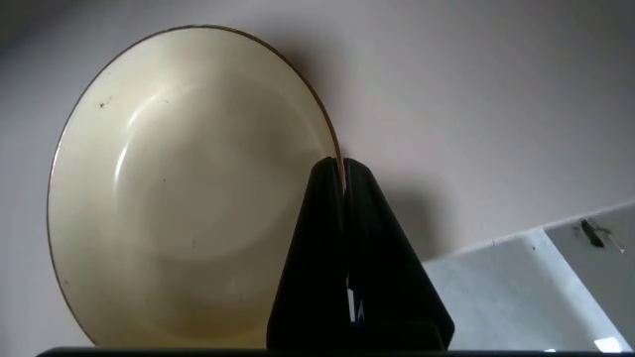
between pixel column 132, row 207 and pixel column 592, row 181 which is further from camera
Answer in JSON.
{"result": "pixel column 132, row 207"}
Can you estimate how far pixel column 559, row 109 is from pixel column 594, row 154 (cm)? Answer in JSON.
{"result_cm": 2.1}
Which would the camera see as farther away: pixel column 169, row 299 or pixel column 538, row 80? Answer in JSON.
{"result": "pixel column 169, row 299"}
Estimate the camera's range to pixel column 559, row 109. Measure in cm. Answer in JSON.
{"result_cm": 12.5}
